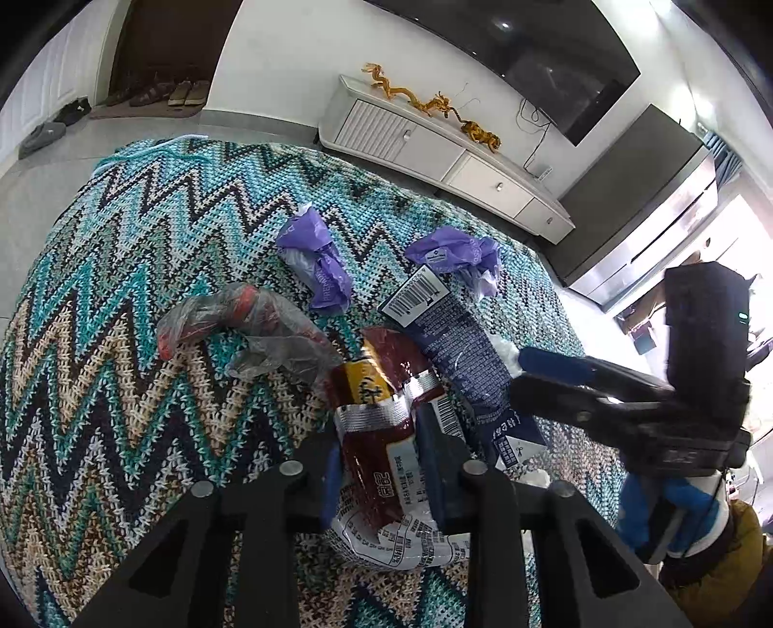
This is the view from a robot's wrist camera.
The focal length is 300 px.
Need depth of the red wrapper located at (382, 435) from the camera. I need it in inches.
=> Approximately 4 in.
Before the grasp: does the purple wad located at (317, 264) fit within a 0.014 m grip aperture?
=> No.
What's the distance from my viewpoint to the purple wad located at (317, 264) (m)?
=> Approximately 0.17 m.
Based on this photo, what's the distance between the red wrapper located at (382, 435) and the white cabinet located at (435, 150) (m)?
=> Approximately 1.38 m.
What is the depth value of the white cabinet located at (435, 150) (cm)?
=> Approximately 114 cm.
